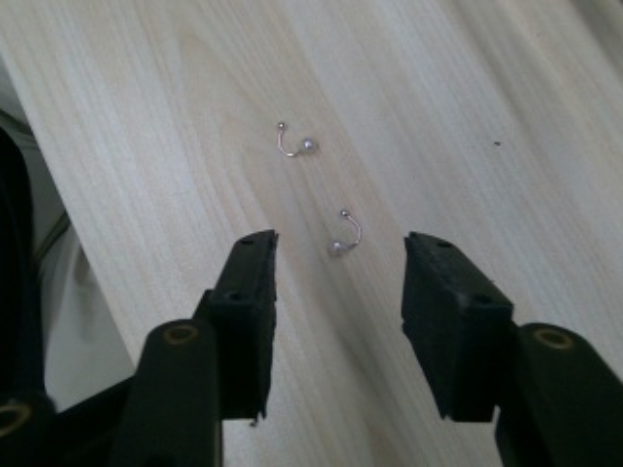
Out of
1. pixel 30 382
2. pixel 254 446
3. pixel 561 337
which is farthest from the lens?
pixel 30 382

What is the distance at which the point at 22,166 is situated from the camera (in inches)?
9.34

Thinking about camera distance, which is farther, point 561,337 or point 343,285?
point 343,285

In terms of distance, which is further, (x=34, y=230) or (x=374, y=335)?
(x=34, y=230)

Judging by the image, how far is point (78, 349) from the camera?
218mm

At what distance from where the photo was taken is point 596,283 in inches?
5.62

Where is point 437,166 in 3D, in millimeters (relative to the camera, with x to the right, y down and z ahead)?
(44, -23, 149)

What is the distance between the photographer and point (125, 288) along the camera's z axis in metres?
0.149

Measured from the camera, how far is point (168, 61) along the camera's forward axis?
15.7cm

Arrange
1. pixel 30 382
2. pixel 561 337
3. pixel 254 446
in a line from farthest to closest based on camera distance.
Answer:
pixel 30 382 → pixel 254 446 → pixel 561 337

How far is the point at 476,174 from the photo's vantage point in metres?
0.148

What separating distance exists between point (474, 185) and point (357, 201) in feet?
0.133

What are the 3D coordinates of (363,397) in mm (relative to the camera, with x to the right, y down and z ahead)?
(17, 55, 143)

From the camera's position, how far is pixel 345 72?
153mm

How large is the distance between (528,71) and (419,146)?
47mm

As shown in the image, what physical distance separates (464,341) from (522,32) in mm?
132

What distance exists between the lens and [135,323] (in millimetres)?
148

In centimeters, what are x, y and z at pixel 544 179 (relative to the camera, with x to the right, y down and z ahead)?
(8.0, -1.8, 14.7)

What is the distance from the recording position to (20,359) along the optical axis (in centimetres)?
21.6

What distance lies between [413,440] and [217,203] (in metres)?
0.105

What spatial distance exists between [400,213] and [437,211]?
0.50 inches

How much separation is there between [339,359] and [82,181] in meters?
0.113

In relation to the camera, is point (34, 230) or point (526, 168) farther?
point (34, 230)
